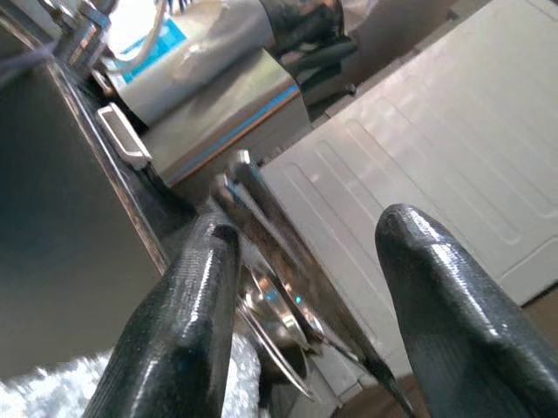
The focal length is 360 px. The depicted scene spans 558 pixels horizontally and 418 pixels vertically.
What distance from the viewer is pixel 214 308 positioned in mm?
64

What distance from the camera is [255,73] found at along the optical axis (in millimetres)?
472

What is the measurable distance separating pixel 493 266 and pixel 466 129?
0.899 feet

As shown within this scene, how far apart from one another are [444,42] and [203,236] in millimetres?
849

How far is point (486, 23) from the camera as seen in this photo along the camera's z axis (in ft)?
2.434

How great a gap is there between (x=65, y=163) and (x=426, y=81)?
0.687 m

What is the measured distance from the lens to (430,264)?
0.232ft

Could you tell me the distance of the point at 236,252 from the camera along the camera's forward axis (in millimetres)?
84

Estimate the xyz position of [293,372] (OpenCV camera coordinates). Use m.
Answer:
(0.011, 0.159, 0.335)

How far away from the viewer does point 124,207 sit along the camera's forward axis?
0.343 meters

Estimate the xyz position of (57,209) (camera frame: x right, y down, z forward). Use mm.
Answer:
(-227, 2, 351)

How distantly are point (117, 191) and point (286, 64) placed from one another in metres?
0.275

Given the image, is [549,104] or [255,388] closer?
[255,388]

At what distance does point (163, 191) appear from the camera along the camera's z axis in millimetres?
445

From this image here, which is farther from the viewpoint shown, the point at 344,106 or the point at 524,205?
the point at 344,106

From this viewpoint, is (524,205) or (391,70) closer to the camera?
(524,205)

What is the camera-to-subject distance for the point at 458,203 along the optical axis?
26.17 inches
